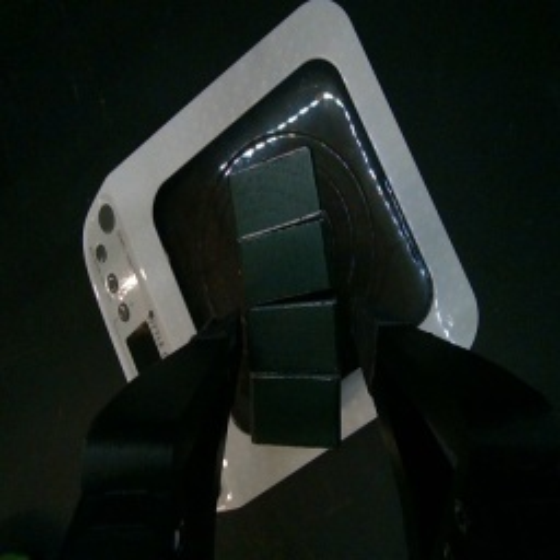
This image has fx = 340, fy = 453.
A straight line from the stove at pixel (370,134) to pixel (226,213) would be 3.5 inches long.
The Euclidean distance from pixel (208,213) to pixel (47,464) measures 6.9 inches.
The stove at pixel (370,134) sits 7.5 inches from the camera.
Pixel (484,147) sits 7.8 inches from the camera.
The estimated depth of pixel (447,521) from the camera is 3.2 inches.
